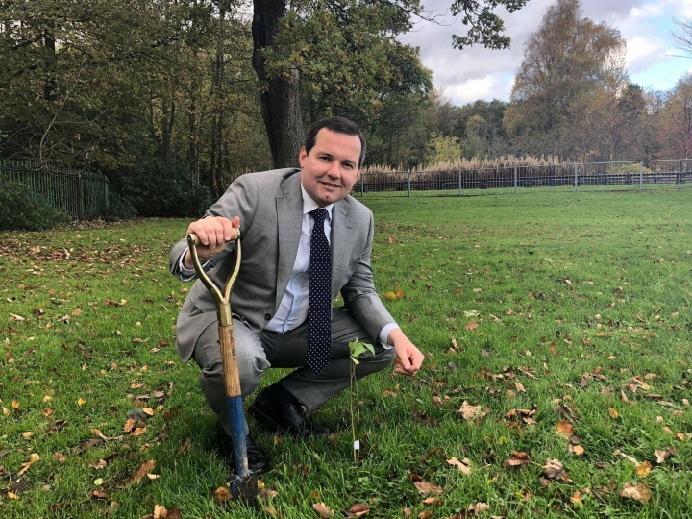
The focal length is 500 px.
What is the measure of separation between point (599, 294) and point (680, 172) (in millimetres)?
25230

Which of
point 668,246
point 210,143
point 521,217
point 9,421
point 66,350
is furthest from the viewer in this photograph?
point 210,143

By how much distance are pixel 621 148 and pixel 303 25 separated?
37178mm

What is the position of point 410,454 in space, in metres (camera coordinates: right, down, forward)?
(0.34, 1.00, 2.59)

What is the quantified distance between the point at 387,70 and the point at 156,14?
7760 millimetres

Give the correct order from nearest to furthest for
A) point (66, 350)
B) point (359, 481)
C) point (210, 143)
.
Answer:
point (359, 481), point (66, 350), point (210, 143)

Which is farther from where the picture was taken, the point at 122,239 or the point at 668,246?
the point at 122,239

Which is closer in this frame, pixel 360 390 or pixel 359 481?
pixel 359 481

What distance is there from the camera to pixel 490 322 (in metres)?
4.89

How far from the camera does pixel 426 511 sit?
213 cm

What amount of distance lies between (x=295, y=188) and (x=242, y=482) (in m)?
1.39

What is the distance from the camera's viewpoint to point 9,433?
2.88 meters

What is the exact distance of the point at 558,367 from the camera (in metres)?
3.70

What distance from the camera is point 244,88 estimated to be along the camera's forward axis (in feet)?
69.9

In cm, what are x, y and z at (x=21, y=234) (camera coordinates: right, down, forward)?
(-729, -55, 1135)

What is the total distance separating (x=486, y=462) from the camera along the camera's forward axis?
2.52 m

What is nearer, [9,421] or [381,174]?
[9,421]

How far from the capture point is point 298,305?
2.65 m

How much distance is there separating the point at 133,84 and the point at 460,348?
13.9 m

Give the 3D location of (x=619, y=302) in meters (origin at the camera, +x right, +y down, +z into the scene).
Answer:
(2.95, 0.46, 5.41)

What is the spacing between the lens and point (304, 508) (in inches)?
84.9

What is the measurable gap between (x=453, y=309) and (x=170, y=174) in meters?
16.4

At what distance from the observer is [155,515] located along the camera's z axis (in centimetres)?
214
